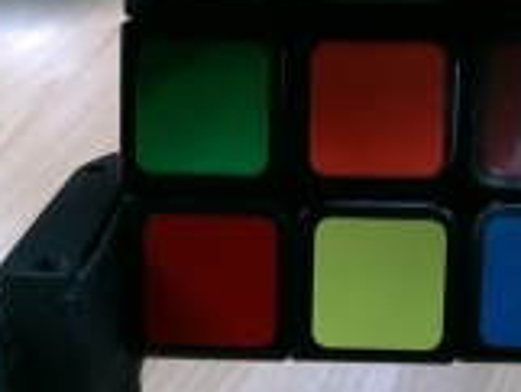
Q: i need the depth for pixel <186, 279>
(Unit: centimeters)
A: 8.7cm
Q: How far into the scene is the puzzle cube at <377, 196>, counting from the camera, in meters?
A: 0.084m
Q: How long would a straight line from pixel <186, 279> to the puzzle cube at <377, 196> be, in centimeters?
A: 2.6cm
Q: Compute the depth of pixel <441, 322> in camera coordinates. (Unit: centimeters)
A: 8.3cm
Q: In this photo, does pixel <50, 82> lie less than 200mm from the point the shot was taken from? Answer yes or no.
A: No
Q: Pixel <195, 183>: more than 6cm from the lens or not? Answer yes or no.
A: Yes
